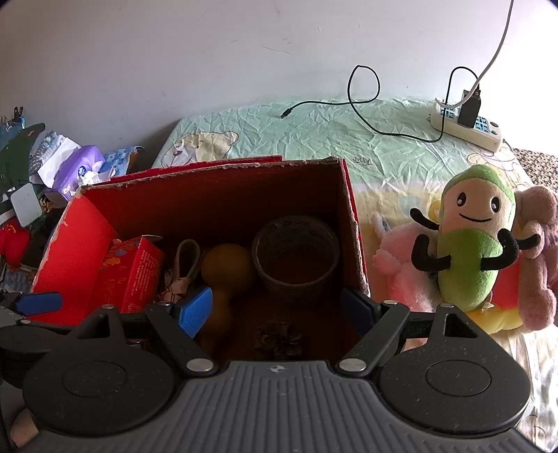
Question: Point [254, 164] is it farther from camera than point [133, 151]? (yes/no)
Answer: No.

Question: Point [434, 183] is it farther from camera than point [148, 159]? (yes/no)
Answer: No.

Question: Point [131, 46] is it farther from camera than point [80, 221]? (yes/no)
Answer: Yes.

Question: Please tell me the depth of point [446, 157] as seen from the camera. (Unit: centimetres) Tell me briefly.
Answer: Roughly 39cm.

